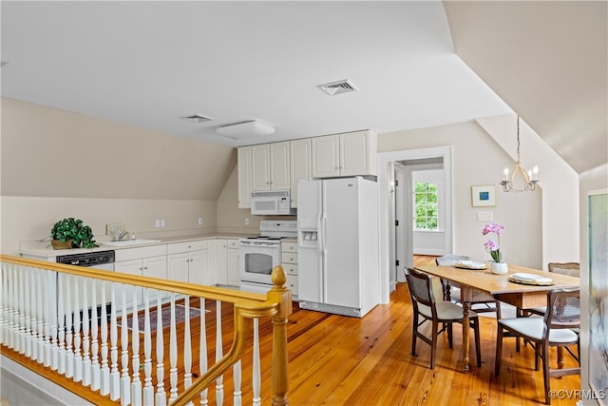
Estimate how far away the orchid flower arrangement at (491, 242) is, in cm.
307.4
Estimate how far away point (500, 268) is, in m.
3.025
